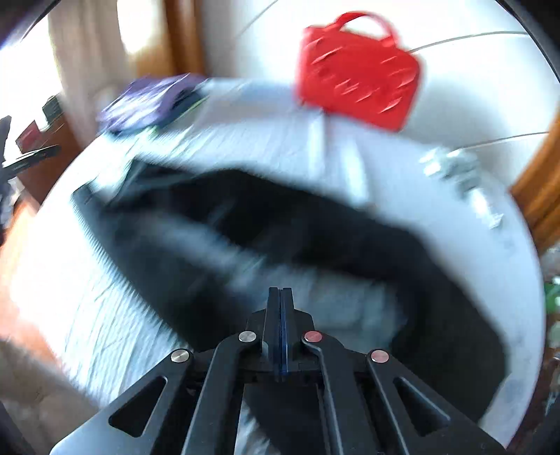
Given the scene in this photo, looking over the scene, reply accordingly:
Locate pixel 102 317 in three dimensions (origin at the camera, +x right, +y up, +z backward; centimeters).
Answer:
(-24.5, -11.3, -21.2)

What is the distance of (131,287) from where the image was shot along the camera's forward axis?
23.8 centimetres

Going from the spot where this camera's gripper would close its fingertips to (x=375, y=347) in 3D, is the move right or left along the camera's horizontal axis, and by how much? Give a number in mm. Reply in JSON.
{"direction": "right", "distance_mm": 115}

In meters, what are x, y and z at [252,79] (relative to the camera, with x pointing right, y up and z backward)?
(-0.108, 0.685, -0.755)

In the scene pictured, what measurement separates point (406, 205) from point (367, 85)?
0.28m

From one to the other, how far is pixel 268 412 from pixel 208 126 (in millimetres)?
535

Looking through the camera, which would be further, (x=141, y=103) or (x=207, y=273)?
(x=141, y=103)

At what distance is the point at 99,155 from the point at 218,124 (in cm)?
35.4

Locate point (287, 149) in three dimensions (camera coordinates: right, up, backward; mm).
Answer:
(20, 163, -386)

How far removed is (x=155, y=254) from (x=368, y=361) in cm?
28.1

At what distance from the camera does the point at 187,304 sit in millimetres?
227

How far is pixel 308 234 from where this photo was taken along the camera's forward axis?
10.95 inches

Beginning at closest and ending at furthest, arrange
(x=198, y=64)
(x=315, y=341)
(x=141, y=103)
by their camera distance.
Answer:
1. (x=315, y=341)
2. (x=141, y=103)
3. (x=198, y=64)

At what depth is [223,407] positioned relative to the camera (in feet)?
0.14

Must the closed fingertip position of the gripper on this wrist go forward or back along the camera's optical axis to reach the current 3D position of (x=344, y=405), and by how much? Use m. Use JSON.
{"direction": "back", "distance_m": 0.086}

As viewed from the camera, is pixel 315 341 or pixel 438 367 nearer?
pixel 315 341

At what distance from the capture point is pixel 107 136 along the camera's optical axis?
0.46 metres

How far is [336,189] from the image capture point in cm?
33.5

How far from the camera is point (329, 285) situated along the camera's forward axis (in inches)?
9.92

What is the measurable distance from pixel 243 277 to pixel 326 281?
0.10 metres

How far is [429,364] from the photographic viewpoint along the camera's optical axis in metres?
0.17

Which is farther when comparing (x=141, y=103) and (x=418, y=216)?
(x=141, y=103)

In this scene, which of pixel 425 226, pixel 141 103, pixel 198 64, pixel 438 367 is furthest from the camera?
pixel 198 64

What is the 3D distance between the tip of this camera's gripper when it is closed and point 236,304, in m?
0.12

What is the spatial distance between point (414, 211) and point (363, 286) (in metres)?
0.18

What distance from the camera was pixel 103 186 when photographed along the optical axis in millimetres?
348

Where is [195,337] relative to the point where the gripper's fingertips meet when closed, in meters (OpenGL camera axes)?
(-0.092, -0.076, -0.080)
